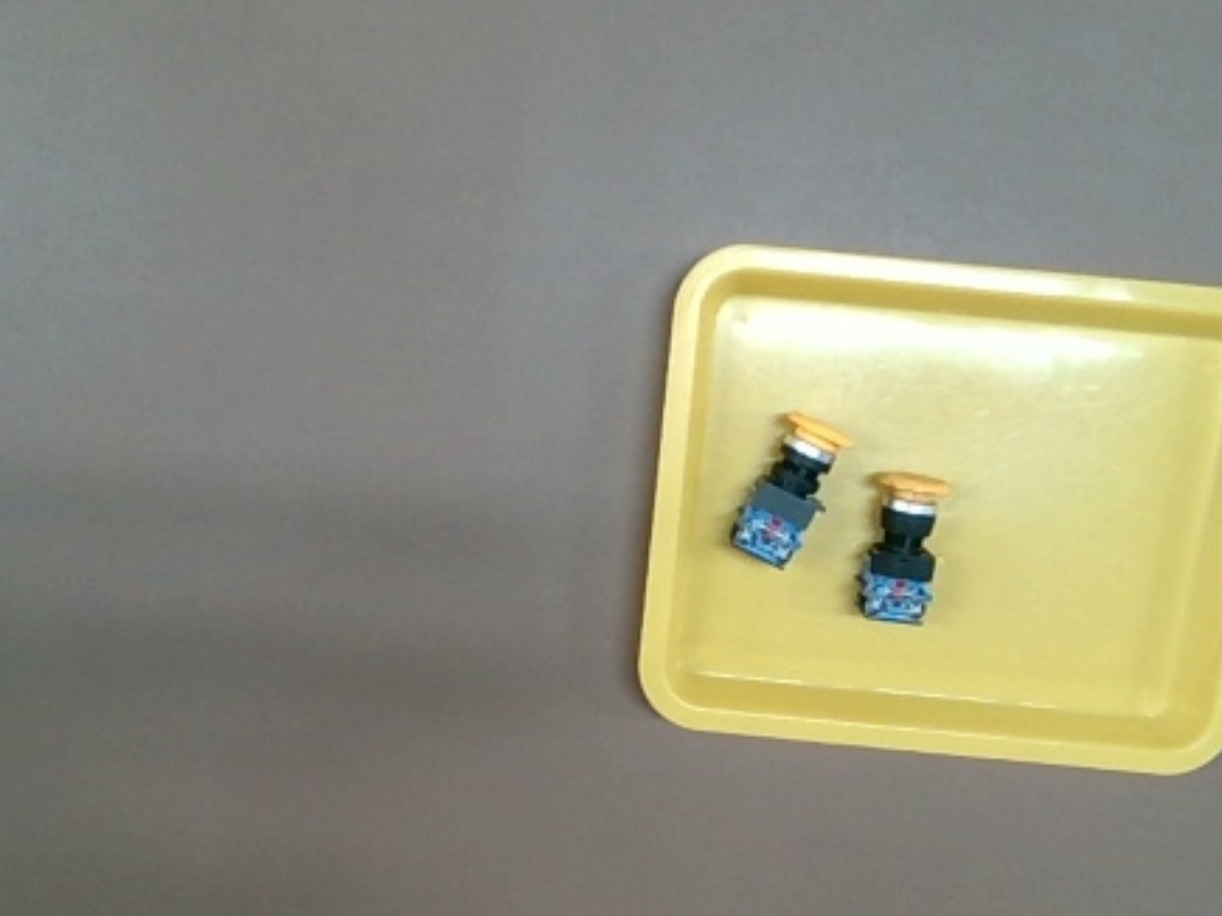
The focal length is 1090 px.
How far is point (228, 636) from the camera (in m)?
0.637
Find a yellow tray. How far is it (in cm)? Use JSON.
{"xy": [1108, 422], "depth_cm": 59.6}
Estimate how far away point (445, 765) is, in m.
0.645
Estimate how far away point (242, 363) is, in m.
0.609
